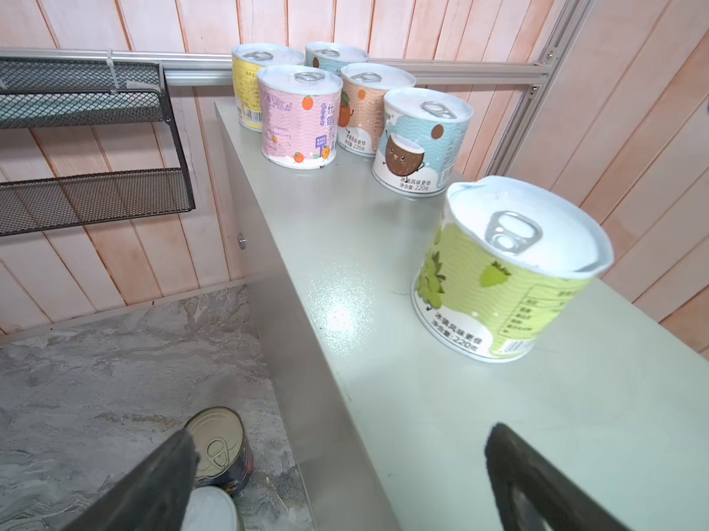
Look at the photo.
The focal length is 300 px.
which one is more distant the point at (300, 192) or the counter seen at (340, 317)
point at (300, 192)
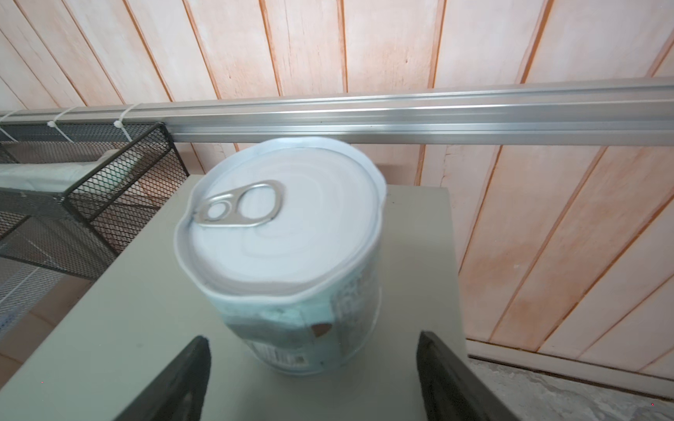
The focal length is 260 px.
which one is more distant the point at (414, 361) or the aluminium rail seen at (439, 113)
aluminium rail seen at (439, 113)
